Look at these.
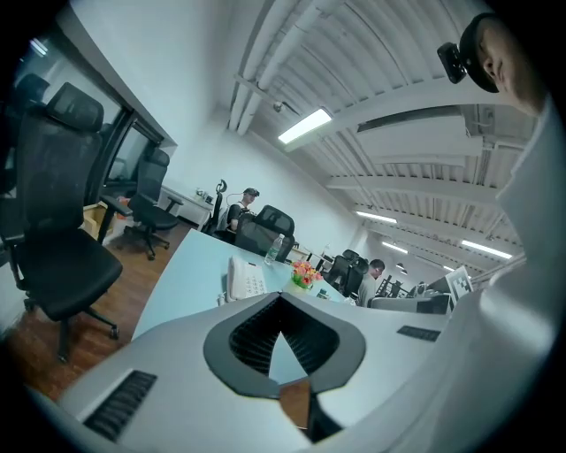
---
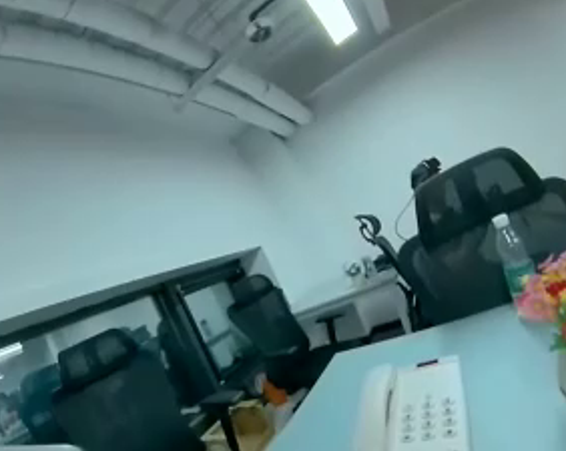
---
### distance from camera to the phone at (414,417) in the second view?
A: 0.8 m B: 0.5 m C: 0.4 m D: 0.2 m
C

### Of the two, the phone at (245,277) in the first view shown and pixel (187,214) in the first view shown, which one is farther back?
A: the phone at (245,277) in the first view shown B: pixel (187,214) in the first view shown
B

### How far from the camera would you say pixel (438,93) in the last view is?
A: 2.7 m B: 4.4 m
A

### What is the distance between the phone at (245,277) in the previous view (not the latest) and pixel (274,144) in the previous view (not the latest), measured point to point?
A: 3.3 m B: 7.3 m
A

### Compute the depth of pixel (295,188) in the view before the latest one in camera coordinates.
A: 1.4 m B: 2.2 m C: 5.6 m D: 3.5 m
D

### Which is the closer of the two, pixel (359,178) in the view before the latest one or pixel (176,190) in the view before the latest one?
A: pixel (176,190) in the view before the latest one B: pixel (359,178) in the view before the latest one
A

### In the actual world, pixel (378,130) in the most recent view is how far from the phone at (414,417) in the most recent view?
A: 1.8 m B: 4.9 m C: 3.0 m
C

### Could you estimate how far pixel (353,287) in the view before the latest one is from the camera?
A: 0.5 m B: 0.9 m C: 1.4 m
C

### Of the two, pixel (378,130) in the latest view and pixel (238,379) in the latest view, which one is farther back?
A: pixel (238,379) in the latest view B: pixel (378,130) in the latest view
B

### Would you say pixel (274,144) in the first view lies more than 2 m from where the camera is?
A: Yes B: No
A

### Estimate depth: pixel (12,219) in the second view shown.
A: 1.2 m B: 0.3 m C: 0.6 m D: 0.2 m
A

